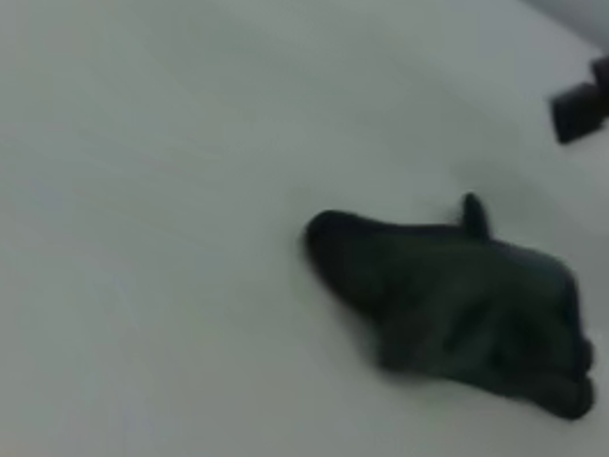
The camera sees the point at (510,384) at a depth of 0.512 m.
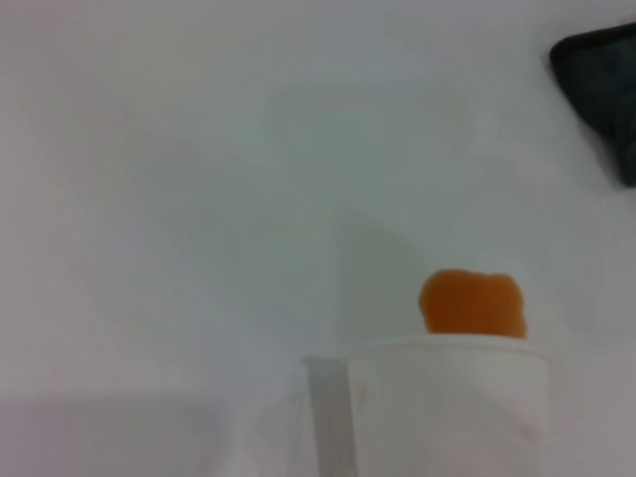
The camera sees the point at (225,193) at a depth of 0.285 m.
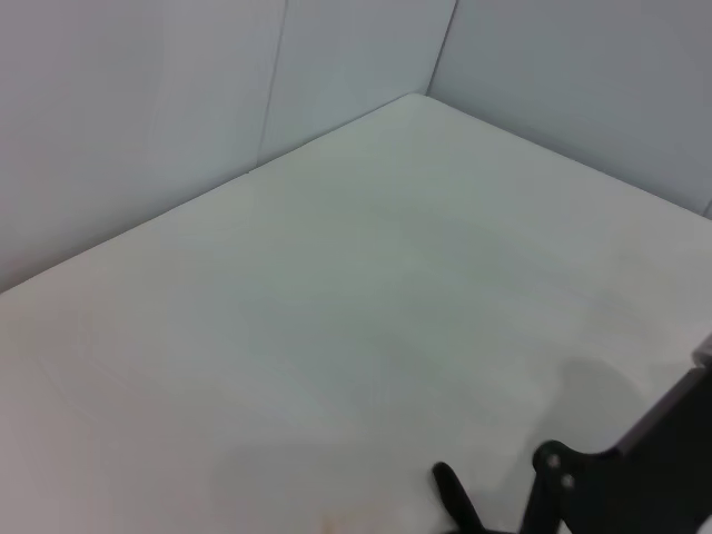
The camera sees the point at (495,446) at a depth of 0.441 m.
